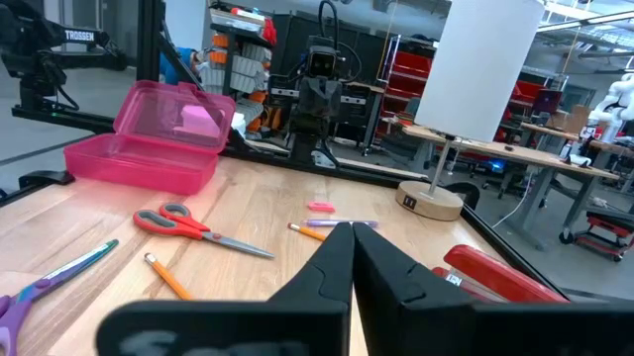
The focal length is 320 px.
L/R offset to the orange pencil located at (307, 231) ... 26 millimetres left.
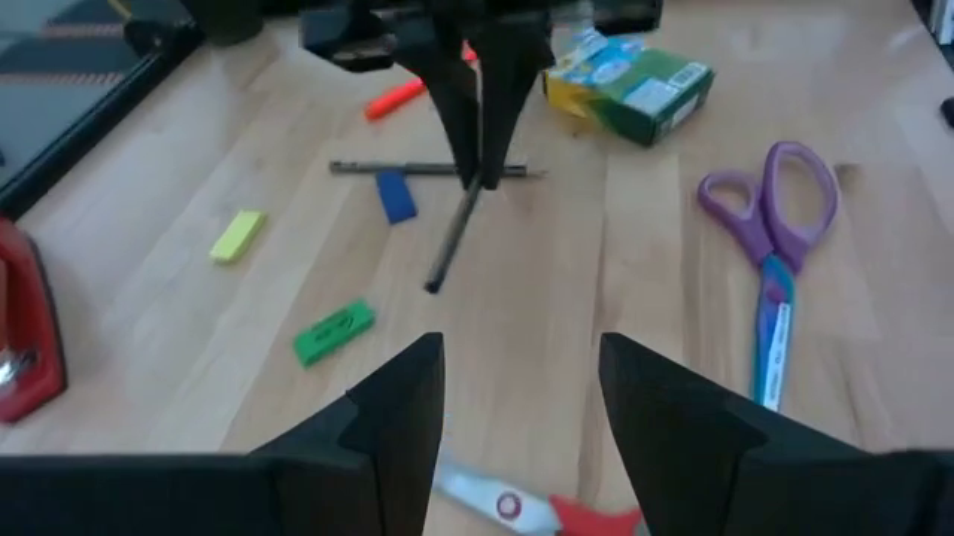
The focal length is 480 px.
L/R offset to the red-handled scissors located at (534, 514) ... 13 millimetres right.
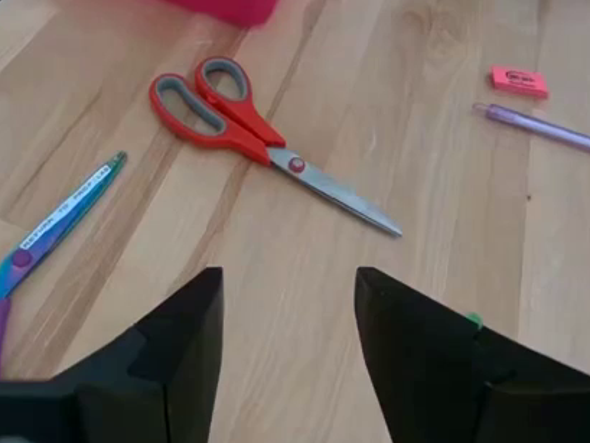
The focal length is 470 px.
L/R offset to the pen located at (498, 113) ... 186 millimetres right.
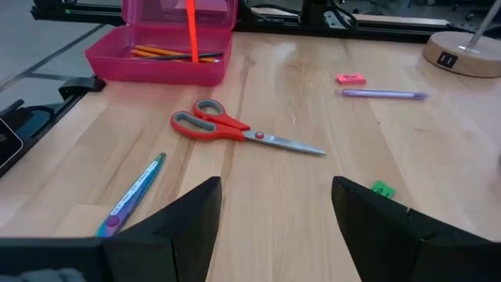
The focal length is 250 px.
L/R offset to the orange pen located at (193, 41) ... 97 millimetres left.
